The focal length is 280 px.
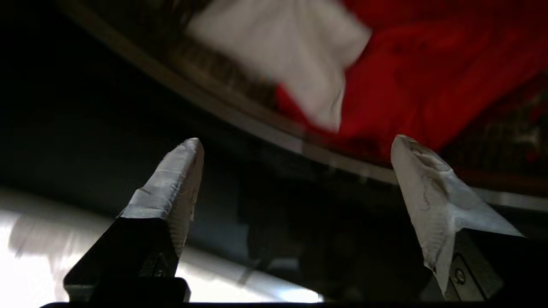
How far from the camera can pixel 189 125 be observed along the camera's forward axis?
0.217m

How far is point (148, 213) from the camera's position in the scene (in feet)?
0.273
